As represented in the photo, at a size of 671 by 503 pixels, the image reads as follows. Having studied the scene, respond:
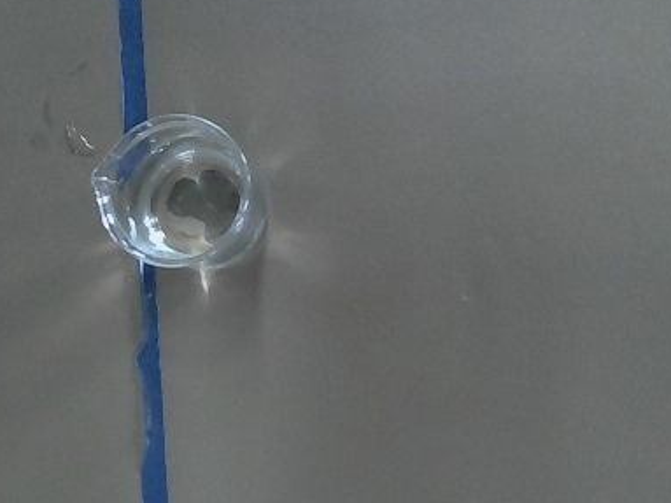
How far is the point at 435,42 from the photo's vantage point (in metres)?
0.316

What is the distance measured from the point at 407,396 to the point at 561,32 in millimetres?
152

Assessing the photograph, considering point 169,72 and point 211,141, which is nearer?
point 211,141

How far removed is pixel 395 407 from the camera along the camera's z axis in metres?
0.308

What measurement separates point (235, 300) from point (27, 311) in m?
0.084

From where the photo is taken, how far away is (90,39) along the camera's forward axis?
32.4 cm

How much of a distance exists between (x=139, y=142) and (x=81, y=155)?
0.059m

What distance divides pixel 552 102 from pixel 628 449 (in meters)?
0.130

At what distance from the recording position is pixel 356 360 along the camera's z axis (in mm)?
310

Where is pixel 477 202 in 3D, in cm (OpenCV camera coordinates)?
(5.4, -1.9, 31.2)

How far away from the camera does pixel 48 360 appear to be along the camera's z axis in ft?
1.037

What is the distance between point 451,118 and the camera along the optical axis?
0.314 m

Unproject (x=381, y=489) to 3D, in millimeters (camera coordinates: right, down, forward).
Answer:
(16, 87, 307)

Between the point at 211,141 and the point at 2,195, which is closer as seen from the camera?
the point at 211,141

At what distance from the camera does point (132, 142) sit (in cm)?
26.8

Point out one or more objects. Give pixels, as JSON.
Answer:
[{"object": "glass cup", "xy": [179, 188]}]

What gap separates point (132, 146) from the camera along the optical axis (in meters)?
0.270
